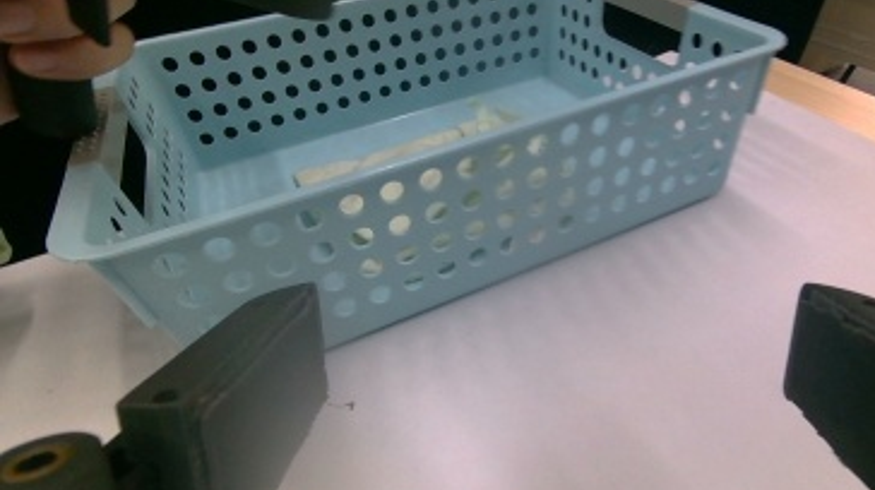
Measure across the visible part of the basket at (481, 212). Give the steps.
Real size ≈ 28.2 cm
Edges: (48, 231), (760, 89)
Size in the image = sqrt((760 - 48)^2 + (231 - 89)^2) = 726 px
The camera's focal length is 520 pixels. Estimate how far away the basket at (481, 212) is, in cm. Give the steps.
Depth = focal length * real size / size in the image = 520 * 28.2 / 726 = 20.2 cm
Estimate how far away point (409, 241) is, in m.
0.203
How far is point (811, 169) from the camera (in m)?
0.301
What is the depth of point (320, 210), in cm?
17.4
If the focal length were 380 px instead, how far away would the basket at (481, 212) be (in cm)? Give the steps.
Depth = focal length * real size / size in the image = 380 * 28.2 / 726 = 14.8 cm
